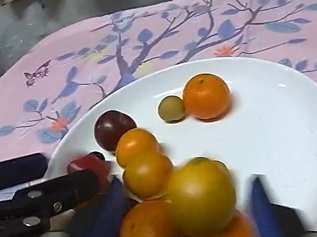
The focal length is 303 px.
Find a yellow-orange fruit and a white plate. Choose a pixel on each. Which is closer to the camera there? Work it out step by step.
Yellow-orange fruit: pixel (201, 197), depth ≈ 14.5 cm
White plate: pixel (298, 135), depth ≈ 23.5 cm
Compare the depths: 14.5 < 23.5
Answer: yellow-orange fruit
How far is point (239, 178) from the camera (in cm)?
22.6
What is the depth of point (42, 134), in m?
0.358
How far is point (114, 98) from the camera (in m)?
0.323
